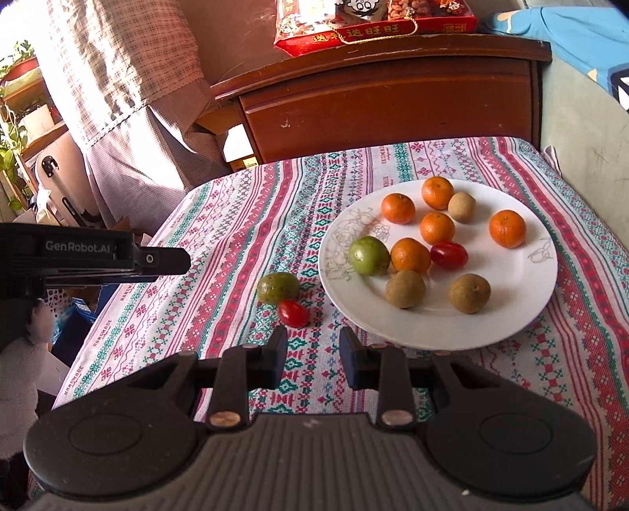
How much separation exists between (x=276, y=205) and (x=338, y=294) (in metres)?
0.191

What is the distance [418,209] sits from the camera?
0.892 ft

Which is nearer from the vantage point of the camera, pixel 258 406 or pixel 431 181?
pixel 258 406

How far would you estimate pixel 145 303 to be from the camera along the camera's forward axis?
29.5 cm

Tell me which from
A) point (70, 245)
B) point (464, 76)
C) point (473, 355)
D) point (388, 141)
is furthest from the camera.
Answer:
point (388, 141)

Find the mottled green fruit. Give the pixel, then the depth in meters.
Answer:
[277, 287], 0.227 meters

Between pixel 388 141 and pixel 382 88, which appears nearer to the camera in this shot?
pixel 382 88

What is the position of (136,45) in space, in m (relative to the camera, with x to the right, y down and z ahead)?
(-0.360, -0.451, 0.395)

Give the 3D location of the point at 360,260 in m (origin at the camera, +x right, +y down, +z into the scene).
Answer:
(0.037, -0.003, 0.218)

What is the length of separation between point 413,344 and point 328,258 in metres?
0.108

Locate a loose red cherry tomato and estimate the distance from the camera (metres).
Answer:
(293,312), 0.213 metres

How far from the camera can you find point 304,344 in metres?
0.206

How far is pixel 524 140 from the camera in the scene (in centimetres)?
31.2

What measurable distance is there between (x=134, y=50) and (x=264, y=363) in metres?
0.661

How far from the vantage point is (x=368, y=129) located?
0.380m

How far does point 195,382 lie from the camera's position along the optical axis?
0.256 feet

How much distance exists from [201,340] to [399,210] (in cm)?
20.9

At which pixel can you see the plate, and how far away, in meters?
(432, 333), 0.168 meters

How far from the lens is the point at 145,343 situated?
247mm

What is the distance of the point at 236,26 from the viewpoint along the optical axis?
2.010 feet
